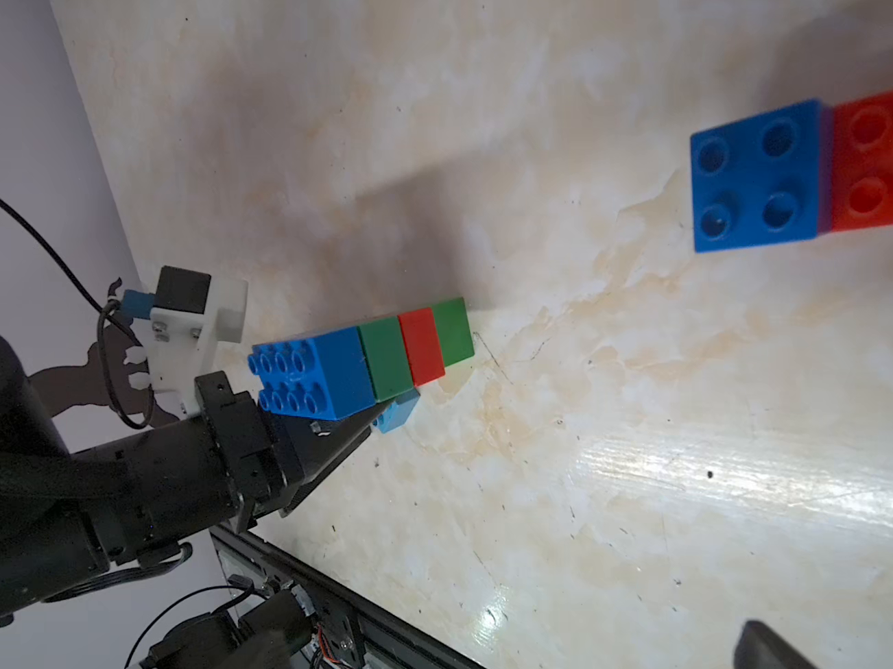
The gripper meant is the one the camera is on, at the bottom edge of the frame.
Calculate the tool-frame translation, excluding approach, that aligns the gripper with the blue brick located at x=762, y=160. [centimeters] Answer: right: 6.6, up: 8.5
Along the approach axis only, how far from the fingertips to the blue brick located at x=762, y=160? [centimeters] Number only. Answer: 7.4
